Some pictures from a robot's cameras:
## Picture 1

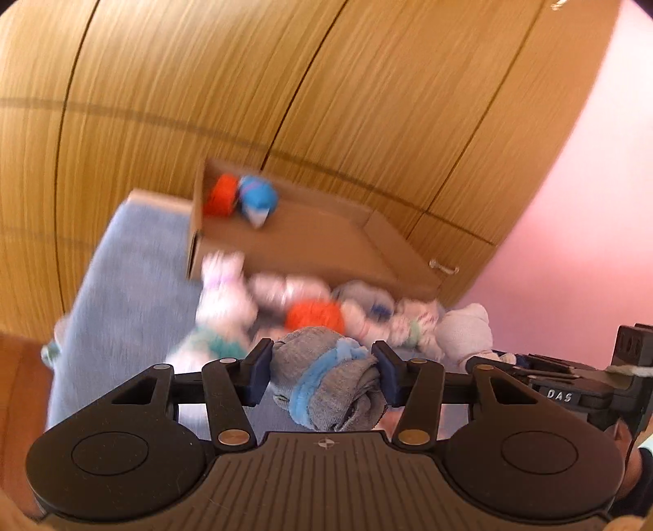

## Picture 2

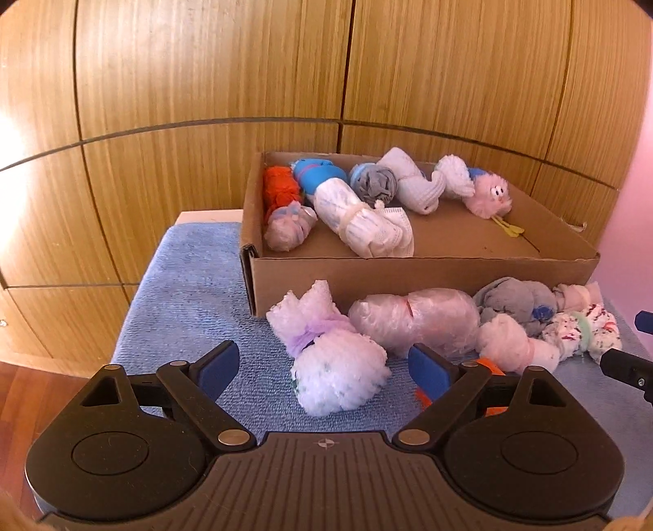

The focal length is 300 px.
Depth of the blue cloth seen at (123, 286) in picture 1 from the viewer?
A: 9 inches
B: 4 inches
A
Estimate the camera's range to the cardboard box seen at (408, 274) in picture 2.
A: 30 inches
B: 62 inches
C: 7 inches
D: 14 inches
C
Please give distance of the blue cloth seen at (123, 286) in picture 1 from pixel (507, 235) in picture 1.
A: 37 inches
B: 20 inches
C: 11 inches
A
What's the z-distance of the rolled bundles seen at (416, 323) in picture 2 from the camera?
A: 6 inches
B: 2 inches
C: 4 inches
A
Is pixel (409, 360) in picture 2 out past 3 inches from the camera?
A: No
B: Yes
B
